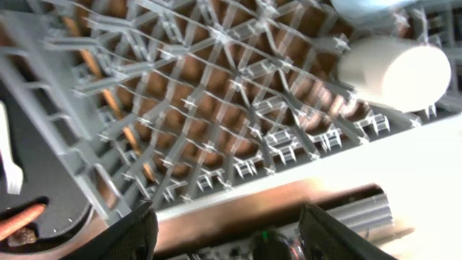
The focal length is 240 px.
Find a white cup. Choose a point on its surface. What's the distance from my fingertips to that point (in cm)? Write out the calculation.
Where the fingertips would meet: pixel (228, 215), depth ≈ 9.5 cm
White cup: pixel (395, 69), depth ≈ 20.4 cm
Ahead = object depth - fingertip depth = 20.4 - 9.5 = 10.9 cm
Right of the fingertips ≈ 14.6 cm
Down from the fingertips ≈ -8.7 cm
Distance = √(ahead² + right² + down²) = √(10.9² + 14.6² + (-8.7)²) = 20.2 cm
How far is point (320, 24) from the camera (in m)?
0.289
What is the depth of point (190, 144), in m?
0.359
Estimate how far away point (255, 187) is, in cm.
34.3
